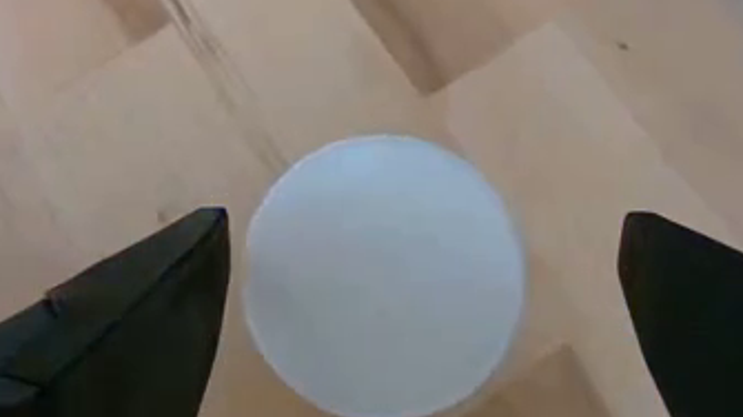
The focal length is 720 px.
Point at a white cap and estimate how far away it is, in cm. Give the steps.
Pixel: (387, 278)
Endpoints: (245, 278), (526, 278)
Span in pixels = 526 − 245 = 281 px
Actual span ≈ 4.4 cm
Distance = focal length × actual span ÷ span in pixels = 720 × 4.4 ÷ 281 = 11.3 cm
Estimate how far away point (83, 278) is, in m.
0.080
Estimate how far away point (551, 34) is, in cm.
19.5
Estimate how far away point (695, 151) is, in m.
0.187
